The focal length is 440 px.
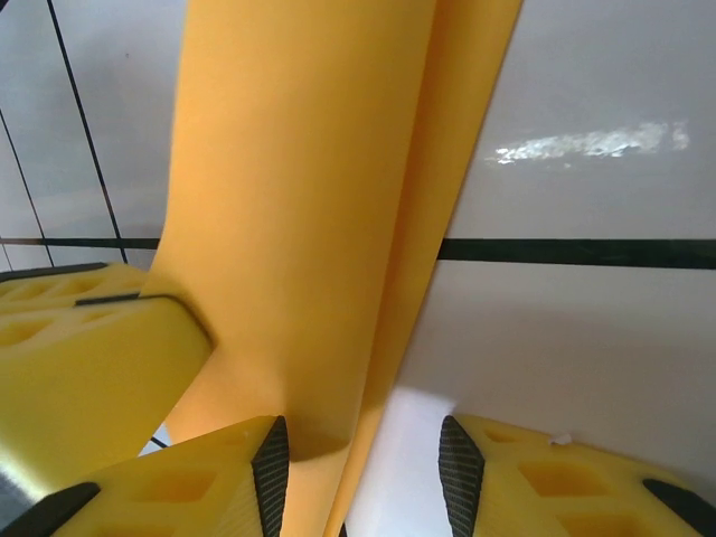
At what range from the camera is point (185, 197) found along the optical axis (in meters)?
0.084

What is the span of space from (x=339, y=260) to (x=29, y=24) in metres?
0.175

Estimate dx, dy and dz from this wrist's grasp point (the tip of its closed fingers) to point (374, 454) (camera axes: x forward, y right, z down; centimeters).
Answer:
(1.8, 0.2, 1.2)

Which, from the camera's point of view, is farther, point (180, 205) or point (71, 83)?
point (71, 83)

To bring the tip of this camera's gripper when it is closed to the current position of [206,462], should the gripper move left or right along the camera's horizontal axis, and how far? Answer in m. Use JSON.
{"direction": "left", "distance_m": 0.026}

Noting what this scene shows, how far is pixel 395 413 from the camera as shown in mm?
102

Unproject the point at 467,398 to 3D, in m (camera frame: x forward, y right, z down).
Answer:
(0.087, 0.022, 0.025)

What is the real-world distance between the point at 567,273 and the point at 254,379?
6.7cm

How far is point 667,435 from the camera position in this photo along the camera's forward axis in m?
0.065

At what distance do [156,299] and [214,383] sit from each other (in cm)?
2.6

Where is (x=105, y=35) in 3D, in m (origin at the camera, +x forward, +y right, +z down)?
(0.134, -0.077, -0.073)

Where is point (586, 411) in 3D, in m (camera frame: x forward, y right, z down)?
(0.072, 0.038, 0.023)

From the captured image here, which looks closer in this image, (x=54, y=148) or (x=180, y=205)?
(x=180, y=205)

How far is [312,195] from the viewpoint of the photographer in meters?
0.075

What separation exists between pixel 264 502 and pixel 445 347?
43 millimetres

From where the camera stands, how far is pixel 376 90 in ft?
0.214

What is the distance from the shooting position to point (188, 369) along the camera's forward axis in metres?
0.088

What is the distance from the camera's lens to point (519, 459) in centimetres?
6.9

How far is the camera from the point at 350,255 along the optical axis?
0.079 meters

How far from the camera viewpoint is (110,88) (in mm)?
142

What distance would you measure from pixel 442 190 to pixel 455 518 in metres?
0.064

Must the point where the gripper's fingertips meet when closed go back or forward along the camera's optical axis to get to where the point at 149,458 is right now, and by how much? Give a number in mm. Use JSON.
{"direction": "back", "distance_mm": 23}

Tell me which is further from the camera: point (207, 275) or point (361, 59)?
point (207, 275)

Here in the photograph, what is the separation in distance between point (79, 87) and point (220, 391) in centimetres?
12.7

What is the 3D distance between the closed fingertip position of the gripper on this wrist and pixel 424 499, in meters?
0.026

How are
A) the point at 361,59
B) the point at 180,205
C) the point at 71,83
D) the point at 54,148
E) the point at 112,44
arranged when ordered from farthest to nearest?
the point at 54,148 → the point at 71,83 → the point at 112,44 → the point at 180,205 → the point at 361,59

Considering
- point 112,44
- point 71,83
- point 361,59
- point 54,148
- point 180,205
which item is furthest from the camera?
point 54,148
